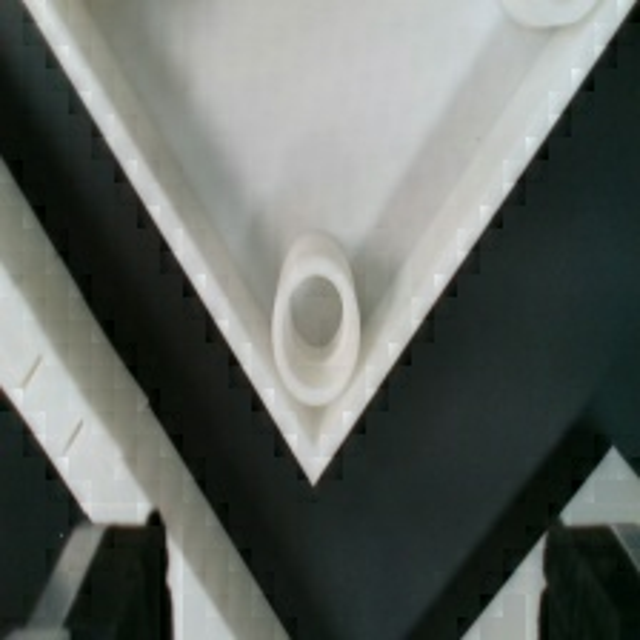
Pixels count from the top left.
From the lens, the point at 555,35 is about 16 cm away.
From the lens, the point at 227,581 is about 20 cm away.
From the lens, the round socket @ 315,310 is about 19 cm away.
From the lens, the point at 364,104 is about 17 cm away.
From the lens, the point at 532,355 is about 20 cm away.
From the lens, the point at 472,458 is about 20 cm away.
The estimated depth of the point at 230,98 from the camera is 17 cm.
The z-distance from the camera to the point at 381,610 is 22 cm.
